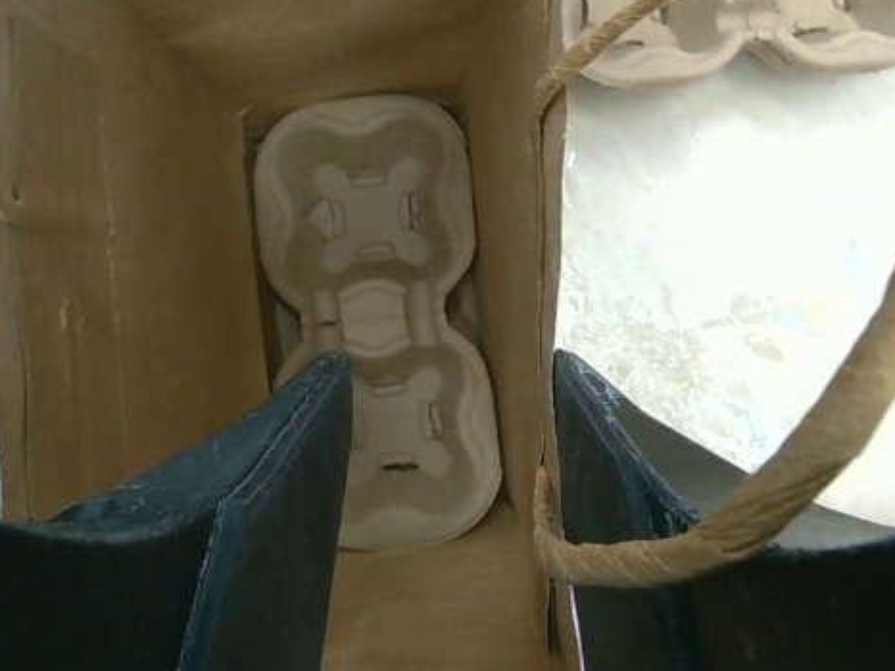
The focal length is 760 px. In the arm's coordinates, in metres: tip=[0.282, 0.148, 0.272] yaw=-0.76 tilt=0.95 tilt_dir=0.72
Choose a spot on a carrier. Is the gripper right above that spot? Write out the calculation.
Carrier: pixel (375, 325)
Going straight down, the gripper lands at: (400, 345)
Error right in the image ≈ -0.012 m
Error up in the image ≈ 0.009 m
Image right, in the arm's axes = (cos(yaw), sin(yaw)) = (cos(-0.76), sin(-0.76)) = (0.725, -0.689)
Image up, in the arm's axes = (-sin(yaw), cos(yaw)) = (0.689, 0.725)
Move = error right × image right + error up × image up = -0.012 × (0.725, -0.689) + 0.009 × (0.689, 0.725) = (-0.002, 0.015) m
New position = tip + move = (0.282, 0.148) + (-0.002, 0.015) = (0.280, 0.163) m
Length of the move = √((-0.002)² + 0.015²) = 0.015 m
Lined up (within 0.02 m)? 0.015 < 0.02, so yes
